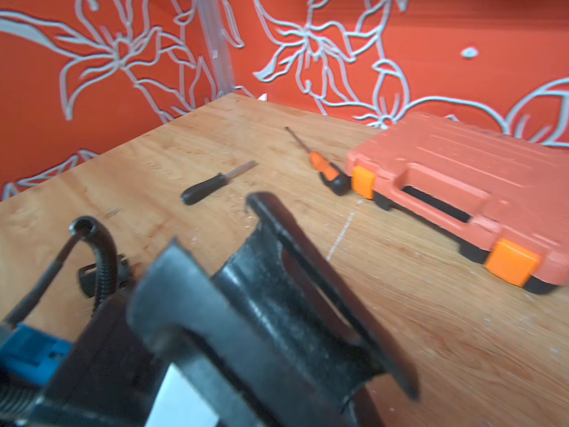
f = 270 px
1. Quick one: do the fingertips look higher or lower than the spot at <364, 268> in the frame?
In the frame, the fingertips appear lower than the spot at <364, 268>.
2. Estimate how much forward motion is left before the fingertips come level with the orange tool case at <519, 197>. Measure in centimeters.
Roughly 20.4 centimeters ahead of the tips.
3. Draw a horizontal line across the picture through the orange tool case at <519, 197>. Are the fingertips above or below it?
In the picture, the fingertips are below the orange tool case at <519, 197>.
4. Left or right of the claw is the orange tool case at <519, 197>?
Right, I think.
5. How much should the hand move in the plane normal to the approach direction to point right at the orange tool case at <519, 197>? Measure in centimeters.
You'd move 23.6 centimeters right and 3.0 centimeters down.
